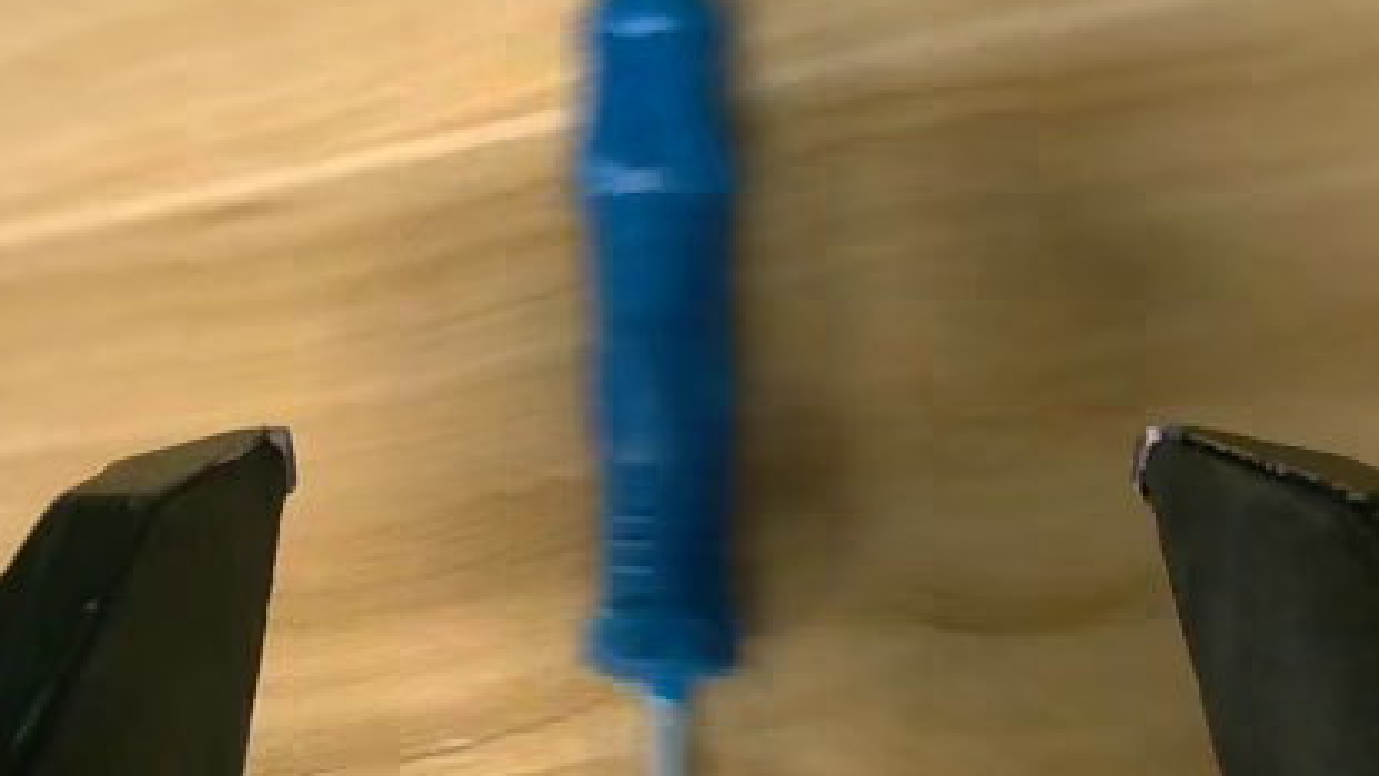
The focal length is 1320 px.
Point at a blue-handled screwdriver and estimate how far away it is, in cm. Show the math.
Pixel: (654, 161)
Endpoints: (604, 494), (731, 494)
Size in the image = 731 - 604 = 127 px
Physical size ~ 1.5 cm
Depth = focal length * physical size / size in the image = 1320 * 1.5 / 127 = 15.6 cm
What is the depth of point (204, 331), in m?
0.18
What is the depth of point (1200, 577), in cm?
9.7
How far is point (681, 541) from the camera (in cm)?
14.9
